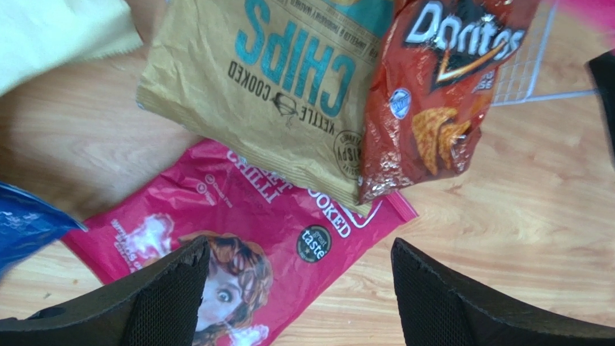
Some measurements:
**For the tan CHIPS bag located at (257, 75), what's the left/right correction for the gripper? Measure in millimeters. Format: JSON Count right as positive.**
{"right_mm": -33}

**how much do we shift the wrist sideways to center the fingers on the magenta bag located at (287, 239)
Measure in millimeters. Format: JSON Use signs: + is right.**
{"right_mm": -12}

